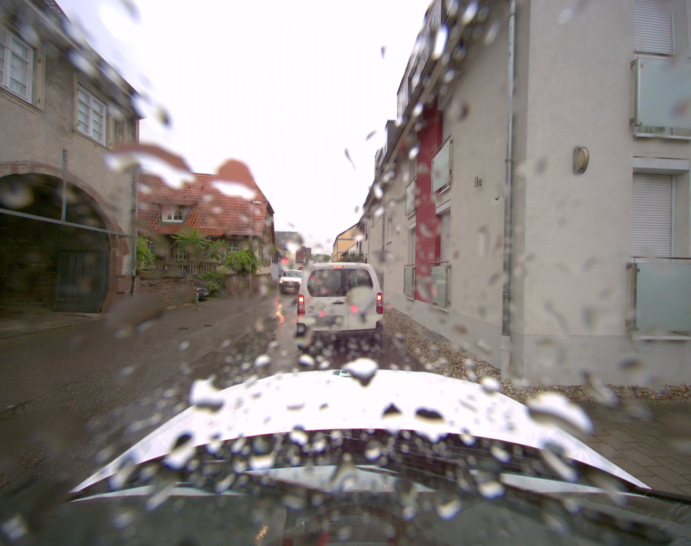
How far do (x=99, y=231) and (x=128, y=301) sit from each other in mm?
2359

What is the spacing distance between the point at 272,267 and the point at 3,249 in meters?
23.2

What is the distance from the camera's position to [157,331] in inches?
255

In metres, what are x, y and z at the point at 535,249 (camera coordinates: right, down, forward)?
(2.67, -0.31, 3.72)

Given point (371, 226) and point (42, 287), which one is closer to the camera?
point (42, 287)

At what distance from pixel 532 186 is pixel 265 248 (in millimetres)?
21853

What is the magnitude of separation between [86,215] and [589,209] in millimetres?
12698

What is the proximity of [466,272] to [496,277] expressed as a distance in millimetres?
944

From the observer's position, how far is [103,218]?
7.91 m

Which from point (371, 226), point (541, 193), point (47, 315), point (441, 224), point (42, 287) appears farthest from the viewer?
point (371, 226)

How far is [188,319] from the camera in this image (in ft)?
27.3

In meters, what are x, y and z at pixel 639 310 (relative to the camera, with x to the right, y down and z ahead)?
(4.27, 0.57, 3.82)

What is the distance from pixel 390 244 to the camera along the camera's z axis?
12.5 meters

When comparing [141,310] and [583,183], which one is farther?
[141,310]

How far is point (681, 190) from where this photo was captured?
386 cm

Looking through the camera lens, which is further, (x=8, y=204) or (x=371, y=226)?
(x=371, y=226)

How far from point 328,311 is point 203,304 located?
9266 mm

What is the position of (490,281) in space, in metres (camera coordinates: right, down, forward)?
(2.40, 0.17, 4.43)

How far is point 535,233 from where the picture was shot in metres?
3.72

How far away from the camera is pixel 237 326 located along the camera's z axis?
25.1 feet

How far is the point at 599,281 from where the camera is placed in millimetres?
3774

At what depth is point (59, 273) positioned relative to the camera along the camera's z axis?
805 cm

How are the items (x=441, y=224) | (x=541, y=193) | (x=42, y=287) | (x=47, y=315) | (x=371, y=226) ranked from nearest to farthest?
(x=541, y=193) < (x=441, y=224) < (x=47, y=315) < (x=42, y=287) < (x=371, y=226)
